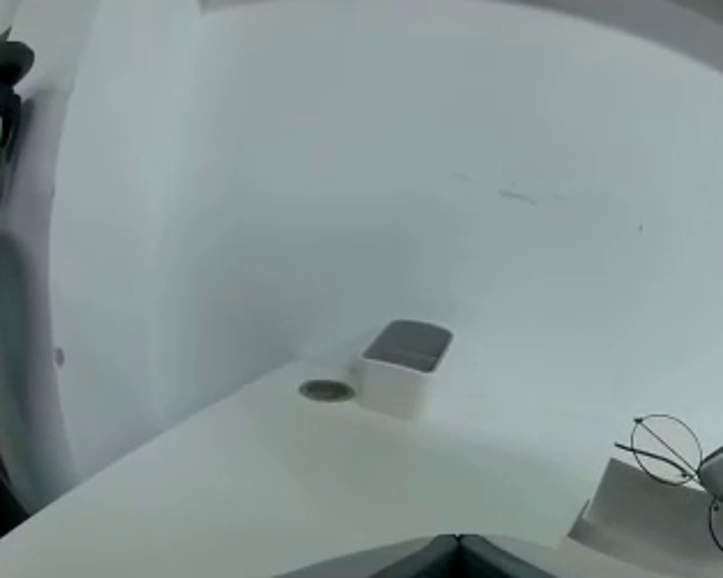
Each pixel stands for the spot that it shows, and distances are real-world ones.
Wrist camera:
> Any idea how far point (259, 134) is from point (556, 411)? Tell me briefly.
The straight-line distance between point (259, 134) and point (556, 411) is 56.8 centimeters.
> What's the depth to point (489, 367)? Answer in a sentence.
The estimated depth of point (489, 367) from the camera is 43.1 centimeters.
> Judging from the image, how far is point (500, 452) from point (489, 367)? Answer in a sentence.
The direct distance between point (500, 452) and point (489, 367) works out to 15.5 centimeters.
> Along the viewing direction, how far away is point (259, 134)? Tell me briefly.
The camera depth at point (259, 134) is 51.5 centimeters.
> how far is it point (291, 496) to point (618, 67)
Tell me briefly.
The straight-line distance between point (291, 496) and point (618, 67) is 57.6 centimeters.
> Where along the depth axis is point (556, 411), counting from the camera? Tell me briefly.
The camera sees point (556, 411) at a depth of 38.6 centimeters.
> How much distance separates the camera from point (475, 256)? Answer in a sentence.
In this image, the depth of point (475, 256) is roughly 42.7 centimeters.
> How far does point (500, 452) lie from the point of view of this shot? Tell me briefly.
Measured from the camera, point (500, 452) is 29.1 centimeters away.
